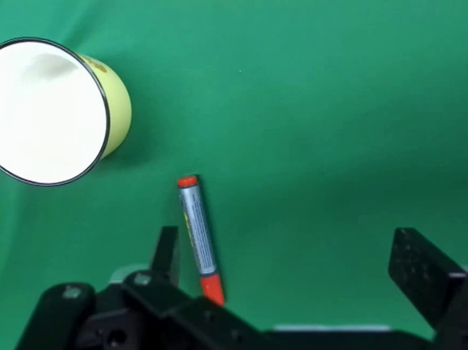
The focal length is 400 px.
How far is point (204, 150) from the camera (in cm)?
34.5
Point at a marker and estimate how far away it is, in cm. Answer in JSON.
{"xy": [188, 184], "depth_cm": 34.0}
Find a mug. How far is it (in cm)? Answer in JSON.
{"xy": [50, 112], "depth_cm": 33.9}
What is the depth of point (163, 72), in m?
0.330
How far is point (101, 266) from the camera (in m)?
0.381
